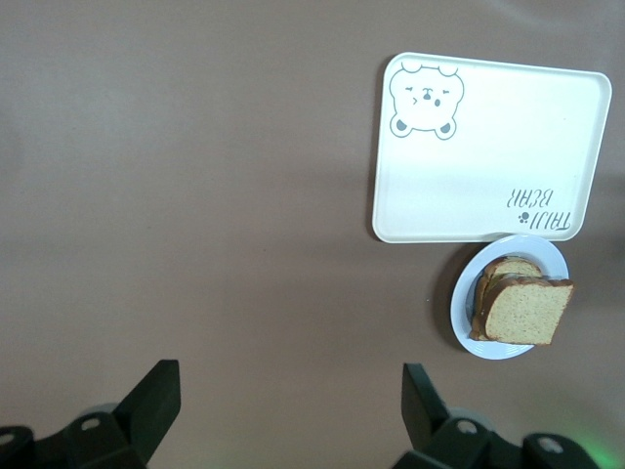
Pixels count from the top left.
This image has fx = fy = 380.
The real-world width of the tray at 489,146 is close to 27cm.
The Euclidean distance from the plate at 537,249 to the tray at 489,146 measures 19cm.
